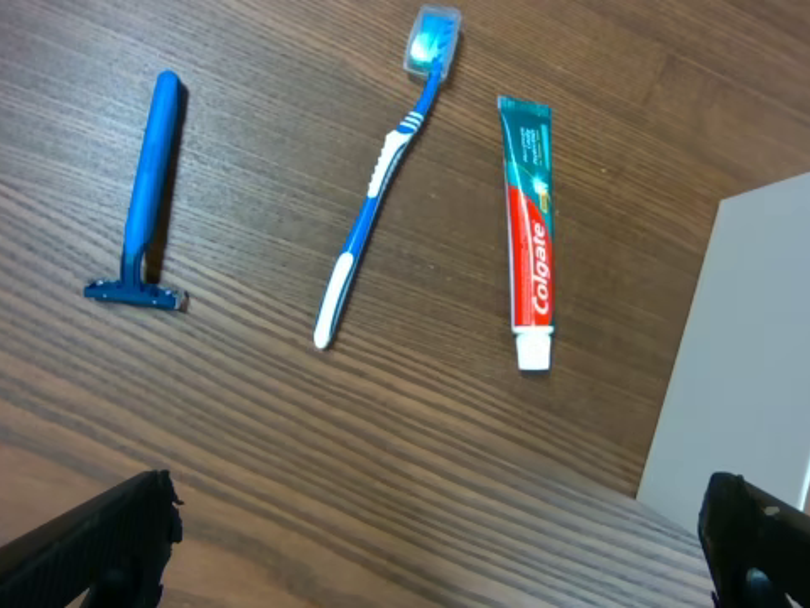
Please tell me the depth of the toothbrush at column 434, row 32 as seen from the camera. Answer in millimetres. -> Roughly 281 mm from the viewpoint.
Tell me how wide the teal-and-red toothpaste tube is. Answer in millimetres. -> The teal-and-red toothpaste tube: about 23 mm.
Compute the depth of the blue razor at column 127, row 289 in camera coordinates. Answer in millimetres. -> 253 mm.
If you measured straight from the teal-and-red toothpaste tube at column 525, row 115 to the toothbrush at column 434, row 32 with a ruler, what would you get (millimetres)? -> 63 mm or so.
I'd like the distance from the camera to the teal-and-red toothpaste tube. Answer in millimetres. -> About 290 mm.
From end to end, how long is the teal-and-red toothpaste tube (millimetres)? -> Maybe 142 mm.
